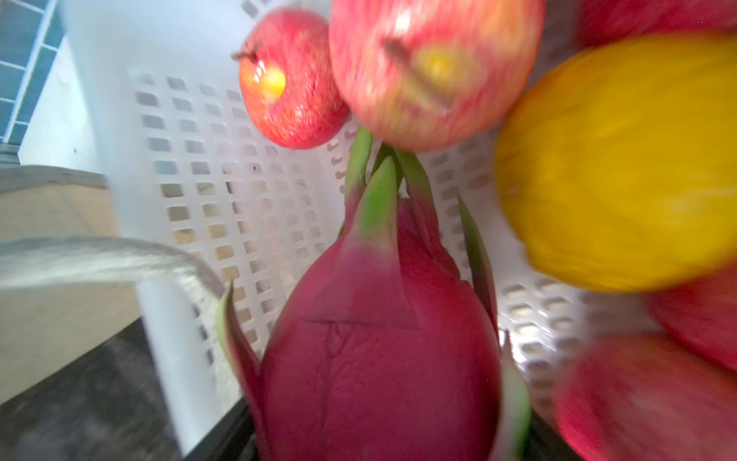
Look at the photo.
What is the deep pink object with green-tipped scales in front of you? A dragon fruit
Estimate the real-world distance between the yellow fruit near 618,160 and point 225,58. (Unit: m) Just the number. 0.181
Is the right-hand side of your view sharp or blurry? Blurry
For the log: distance between point 151,442 and point 297,30? (Unit: m) Just the number. 0.191
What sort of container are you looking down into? A white plastic basket with holes
Need to know the nearer one: point 151,442 or the yellow fruit near 618,160. yellow fruit near 618,160
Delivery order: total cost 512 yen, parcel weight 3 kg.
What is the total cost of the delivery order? The total cost of the delivery order is 512 yen.
What distance is point 109,101 from the camera at? (Unit: m) Just the number. 0.113
